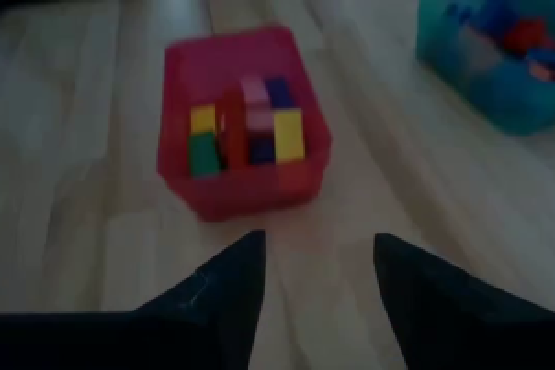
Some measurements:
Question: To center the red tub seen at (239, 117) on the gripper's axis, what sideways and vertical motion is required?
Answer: Left: 5.5 centimetres and up: 1.2 centimetres

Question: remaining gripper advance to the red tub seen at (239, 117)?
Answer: ~18.8 centimetres

